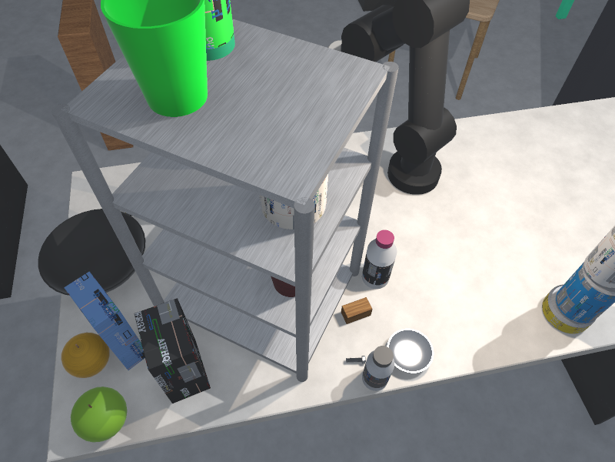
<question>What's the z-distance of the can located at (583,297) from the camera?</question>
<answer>It's about 80.5cm away.</answer>
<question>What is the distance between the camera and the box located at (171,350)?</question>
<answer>69.0cm.</answer>
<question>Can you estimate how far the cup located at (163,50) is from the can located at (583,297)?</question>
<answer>73.2cm or so.</answer>
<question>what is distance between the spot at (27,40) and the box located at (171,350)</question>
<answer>Roughly 278.2cm in a straight line.</answer>
